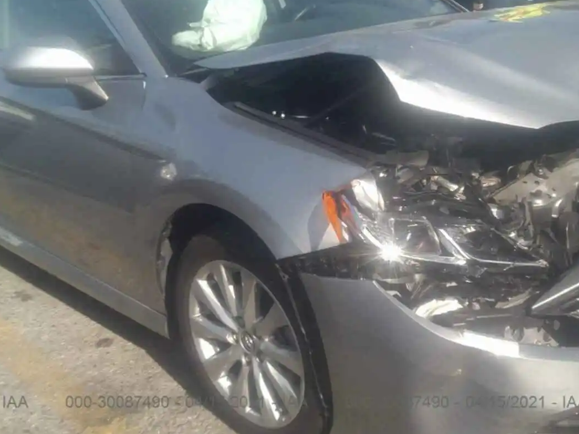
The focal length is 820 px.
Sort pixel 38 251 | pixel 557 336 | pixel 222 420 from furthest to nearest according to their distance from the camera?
pixel 38 251 > pixel 222 420 > pixel 557 336

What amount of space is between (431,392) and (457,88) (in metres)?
0.82

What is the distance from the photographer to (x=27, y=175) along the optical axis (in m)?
3.30

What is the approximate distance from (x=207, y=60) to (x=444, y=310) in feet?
3.95

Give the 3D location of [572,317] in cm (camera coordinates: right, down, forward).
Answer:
(72, 25, 204)

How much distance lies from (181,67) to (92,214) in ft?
2.13

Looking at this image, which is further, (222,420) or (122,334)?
(122,334)

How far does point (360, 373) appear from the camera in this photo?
2162 millimetres

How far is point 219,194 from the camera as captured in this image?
2432 mm

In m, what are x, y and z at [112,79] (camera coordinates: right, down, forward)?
(-0.61, -0.47, 2.86)

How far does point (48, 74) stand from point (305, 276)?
1.19 meters

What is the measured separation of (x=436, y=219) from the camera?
2245 mm

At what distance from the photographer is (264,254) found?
2.37 m

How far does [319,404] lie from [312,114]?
3.03 ft

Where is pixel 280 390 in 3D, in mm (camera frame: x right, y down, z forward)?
(-26, 530, 2525)

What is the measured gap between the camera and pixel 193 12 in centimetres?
305

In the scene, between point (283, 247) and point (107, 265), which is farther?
point (107, 265)

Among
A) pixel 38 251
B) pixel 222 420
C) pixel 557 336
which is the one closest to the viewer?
pixel 557 336

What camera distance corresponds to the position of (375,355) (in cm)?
210

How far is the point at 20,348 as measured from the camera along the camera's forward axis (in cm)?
349

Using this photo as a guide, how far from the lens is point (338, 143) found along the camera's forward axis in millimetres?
2382

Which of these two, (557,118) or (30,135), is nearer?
(557,118)

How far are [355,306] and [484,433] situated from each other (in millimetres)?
445
